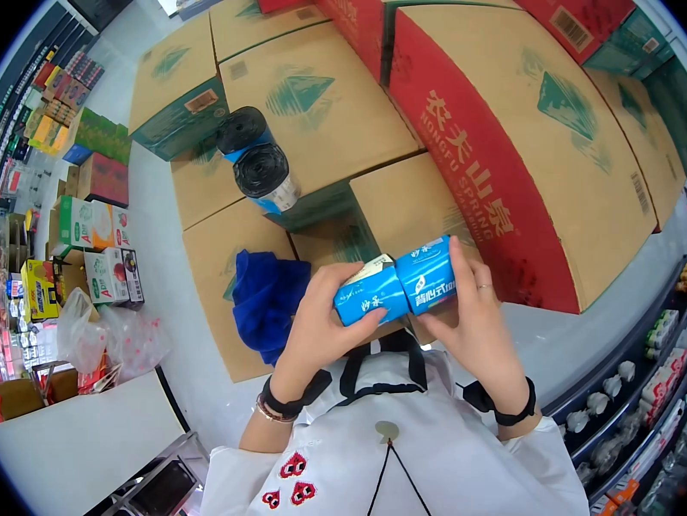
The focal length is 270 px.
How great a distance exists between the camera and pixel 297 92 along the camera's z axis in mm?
392

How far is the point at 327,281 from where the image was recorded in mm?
301

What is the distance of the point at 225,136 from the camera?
0.994ft

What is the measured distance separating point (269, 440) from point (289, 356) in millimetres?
142

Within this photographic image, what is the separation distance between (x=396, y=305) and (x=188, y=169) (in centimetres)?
61.5

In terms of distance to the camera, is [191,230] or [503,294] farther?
[191,230]

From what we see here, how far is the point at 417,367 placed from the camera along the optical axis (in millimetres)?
455

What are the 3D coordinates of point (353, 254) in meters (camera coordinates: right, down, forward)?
(0.021, -0.008, 0.534)

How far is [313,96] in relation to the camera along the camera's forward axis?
1.276 feet

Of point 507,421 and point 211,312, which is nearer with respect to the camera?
point 507,421

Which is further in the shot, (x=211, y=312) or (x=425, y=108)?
(x=211, y=312)

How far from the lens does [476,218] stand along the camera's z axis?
32.1 cm

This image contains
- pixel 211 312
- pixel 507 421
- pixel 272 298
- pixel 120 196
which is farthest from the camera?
pixel 120 196

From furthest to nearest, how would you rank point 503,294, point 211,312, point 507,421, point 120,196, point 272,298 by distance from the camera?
point 120,196
point 211,312
point 272,298
point 503,294
point 507,421

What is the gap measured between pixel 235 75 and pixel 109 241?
170.2cm

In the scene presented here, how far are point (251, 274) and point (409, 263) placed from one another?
0.333 metres

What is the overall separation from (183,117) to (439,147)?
56.4cm

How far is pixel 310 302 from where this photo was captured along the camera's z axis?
1.005ft

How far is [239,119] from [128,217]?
1.981 m

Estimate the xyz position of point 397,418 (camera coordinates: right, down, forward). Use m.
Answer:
(0.064, 0.193, 0.273)

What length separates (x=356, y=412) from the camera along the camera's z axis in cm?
30.3

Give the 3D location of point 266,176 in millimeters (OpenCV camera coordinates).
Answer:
(-92, -97, 295)

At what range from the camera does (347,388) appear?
430mm
